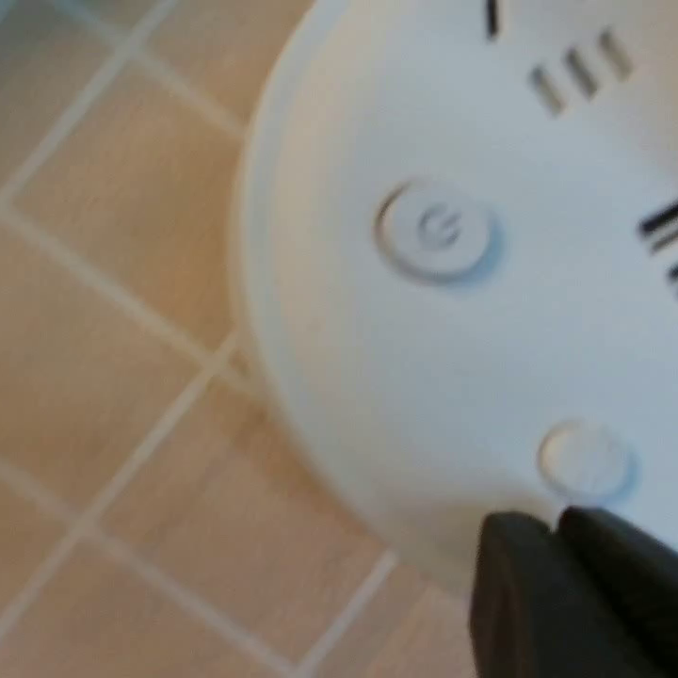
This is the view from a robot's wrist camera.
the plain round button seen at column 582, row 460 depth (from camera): 12.7 centimetres
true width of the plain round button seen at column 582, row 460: 1.4 centimetres
